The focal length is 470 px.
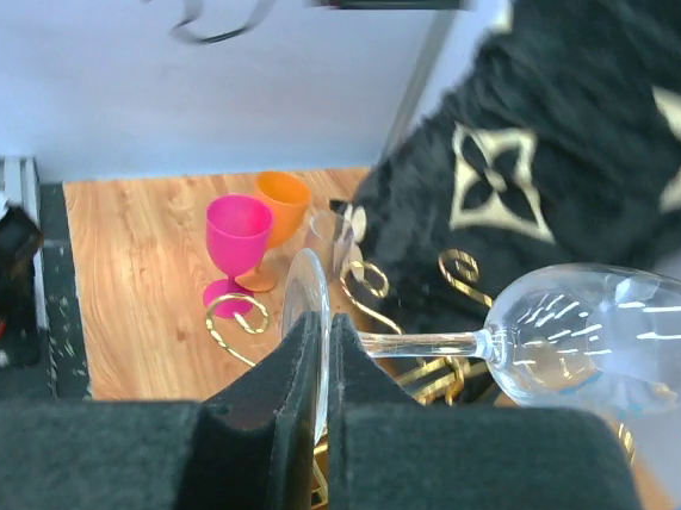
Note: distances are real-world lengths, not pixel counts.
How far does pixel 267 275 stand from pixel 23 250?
0.328 meters

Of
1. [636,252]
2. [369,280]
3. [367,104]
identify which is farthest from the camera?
[367,104]

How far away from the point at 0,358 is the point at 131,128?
17.51 inches

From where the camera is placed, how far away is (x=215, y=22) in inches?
29.52

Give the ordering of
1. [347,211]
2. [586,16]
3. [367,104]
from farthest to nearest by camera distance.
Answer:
1. [367,104]
2. [347,211]
3. [586,16]

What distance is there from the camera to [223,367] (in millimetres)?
616

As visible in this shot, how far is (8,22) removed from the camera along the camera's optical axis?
0.639m

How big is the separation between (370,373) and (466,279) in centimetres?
46.5

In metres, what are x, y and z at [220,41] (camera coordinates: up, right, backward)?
(0.355, -0.200, -0.774)

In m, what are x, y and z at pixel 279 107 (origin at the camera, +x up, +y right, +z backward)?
(0.288, -0.119, -0.914)

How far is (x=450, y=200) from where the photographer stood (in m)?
0.530

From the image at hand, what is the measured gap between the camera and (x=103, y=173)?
2.812 ft

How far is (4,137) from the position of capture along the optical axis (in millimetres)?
743

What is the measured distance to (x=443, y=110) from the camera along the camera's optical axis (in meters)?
0.564

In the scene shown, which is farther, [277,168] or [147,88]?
[277,168]

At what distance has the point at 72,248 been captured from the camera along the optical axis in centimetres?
68.5

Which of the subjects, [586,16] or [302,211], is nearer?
[586,16]

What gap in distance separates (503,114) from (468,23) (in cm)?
49.9

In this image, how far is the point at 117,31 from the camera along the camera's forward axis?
27.57 inches

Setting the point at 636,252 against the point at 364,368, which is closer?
the point at 364,368

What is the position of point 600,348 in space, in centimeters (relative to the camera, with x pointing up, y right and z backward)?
(-3.7, 10.2, -17.9)

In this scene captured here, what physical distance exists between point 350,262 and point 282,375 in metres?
0.577

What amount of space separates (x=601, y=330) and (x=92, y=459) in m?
0.192
